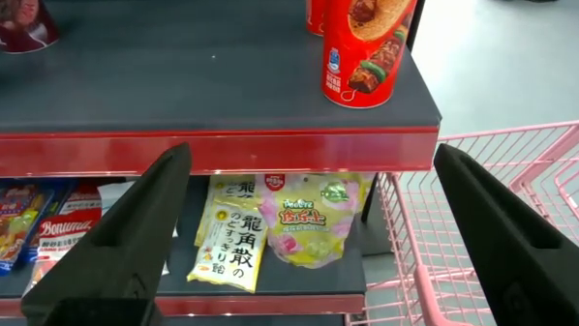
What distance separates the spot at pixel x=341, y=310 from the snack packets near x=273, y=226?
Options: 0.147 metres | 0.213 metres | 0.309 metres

0.213 metres

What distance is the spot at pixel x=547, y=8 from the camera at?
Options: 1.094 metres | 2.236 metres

2.236 metres

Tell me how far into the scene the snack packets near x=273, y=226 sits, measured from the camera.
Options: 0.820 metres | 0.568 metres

0.568 metres

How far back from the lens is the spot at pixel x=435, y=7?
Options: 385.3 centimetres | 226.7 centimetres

226.7 centimetres

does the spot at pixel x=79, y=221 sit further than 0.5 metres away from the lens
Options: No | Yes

Yes

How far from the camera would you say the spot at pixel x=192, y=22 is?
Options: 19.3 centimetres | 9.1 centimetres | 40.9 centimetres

40.9 centimetres

